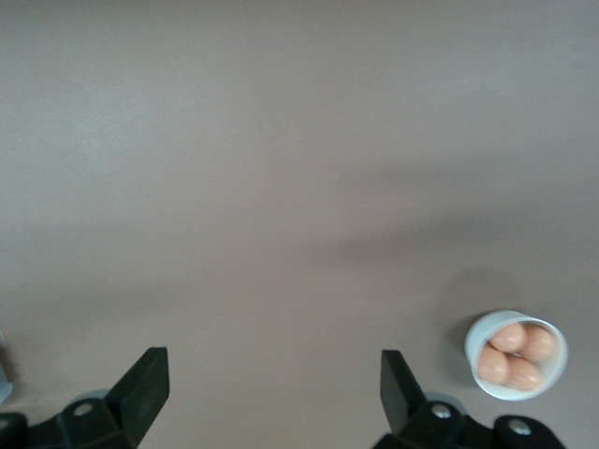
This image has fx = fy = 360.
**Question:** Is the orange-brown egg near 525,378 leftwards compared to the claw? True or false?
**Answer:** False.

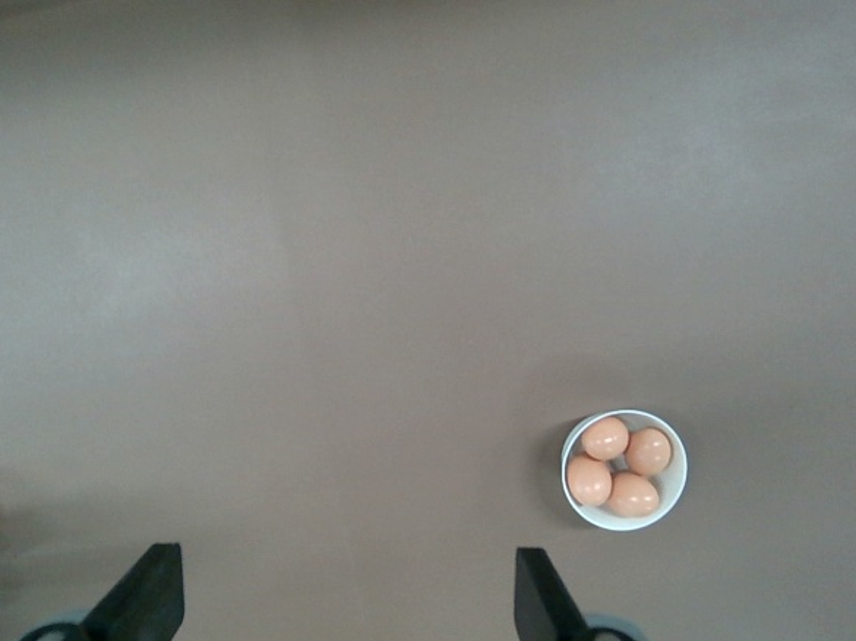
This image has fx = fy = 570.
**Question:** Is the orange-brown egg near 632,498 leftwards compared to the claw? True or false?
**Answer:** False.

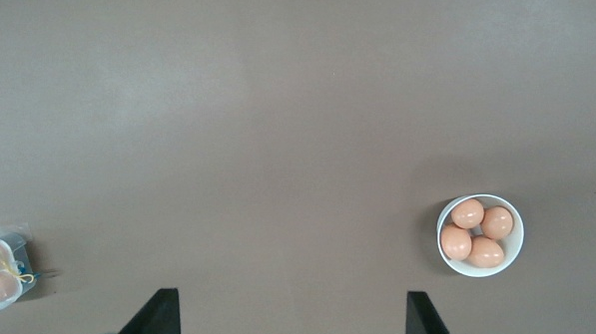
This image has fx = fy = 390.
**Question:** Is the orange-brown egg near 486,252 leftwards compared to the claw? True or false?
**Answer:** False.

